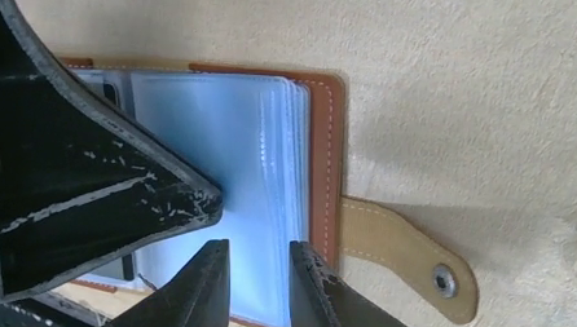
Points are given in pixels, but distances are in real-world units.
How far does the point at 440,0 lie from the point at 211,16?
0.077m

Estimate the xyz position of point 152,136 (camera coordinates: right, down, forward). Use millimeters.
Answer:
(-44, -9, 178)

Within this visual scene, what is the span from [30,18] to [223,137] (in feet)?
0.348

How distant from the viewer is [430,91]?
169mm

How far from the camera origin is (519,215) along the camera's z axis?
0.169 m

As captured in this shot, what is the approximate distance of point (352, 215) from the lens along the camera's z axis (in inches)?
7.55

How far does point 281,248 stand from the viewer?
198mm

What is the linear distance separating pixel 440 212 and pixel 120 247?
101 millimetres

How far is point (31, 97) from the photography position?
0.144 meters

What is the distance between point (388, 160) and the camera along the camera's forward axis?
182 millimetres

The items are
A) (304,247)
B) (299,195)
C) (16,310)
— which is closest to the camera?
(304,247)

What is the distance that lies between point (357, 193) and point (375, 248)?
2.0 cm

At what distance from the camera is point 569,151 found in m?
0.158

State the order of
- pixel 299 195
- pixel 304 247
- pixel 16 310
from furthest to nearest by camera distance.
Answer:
1. pixel 16 310
2. pixel 299 195
3. pixel 304 247

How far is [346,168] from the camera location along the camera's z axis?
0.620 feet

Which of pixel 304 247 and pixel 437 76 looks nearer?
pixel 304 247

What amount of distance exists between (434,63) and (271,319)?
0.110 metres

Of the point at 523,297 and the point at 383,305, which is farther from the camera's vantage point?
the point at 383,305

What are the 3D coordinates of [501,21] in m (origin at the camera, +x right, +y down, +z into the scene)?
(0.058, -0.039, 0.155)

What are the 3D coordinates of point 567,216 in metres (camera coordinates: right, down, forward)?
(0.079, 0.015, 0.163)

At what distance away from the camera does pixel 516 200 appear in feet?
0.552

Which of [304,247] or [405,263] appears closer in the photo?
[304,247]
